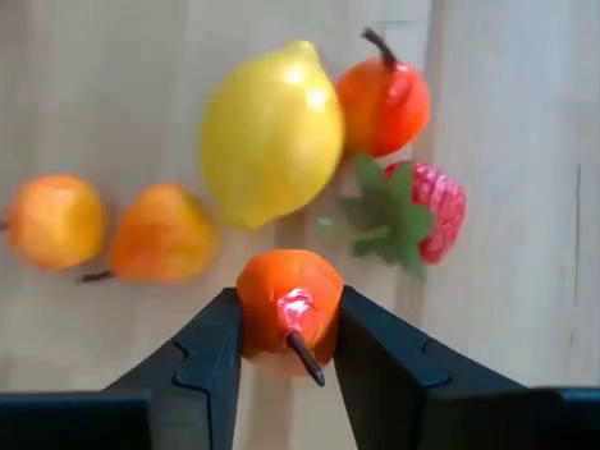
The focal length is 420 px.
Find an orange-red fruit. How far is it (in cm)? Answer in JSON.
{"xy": [56, 216], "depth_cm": 12.3}
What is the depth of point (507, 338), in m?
0.140
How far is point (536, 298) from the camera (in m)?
0.141
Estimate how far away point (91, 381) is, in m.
0.142
